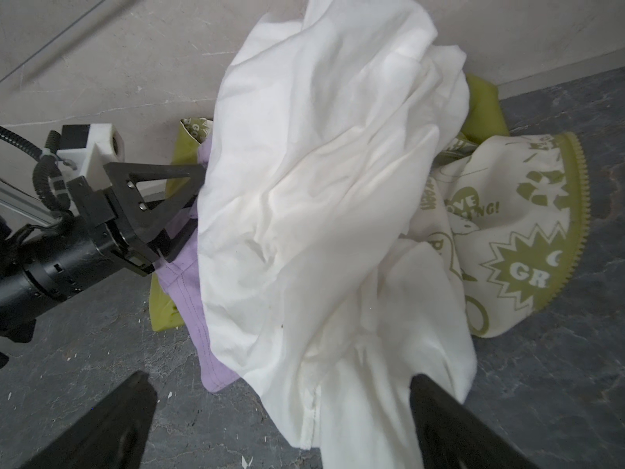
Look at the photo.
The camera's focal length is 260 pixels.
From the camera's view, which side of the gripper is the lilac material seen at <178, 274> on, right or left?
left
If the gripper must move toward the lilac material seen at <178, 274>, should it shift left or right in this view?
left
